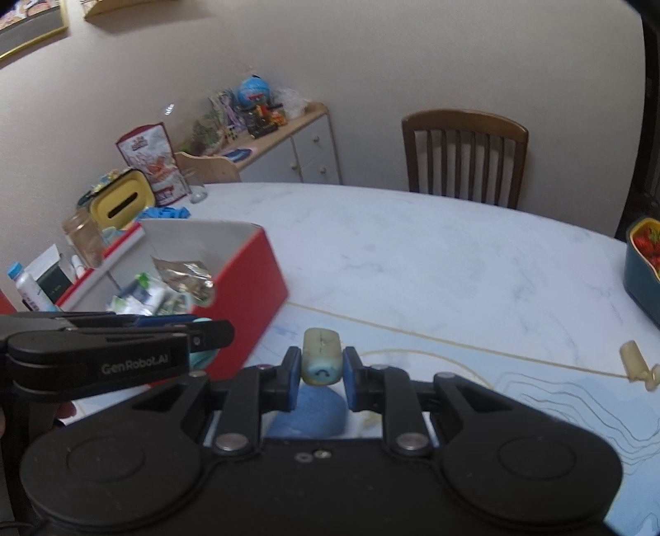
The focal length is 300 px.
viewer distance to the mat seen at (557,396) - 22.8 cm
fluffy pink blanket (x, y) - not in view
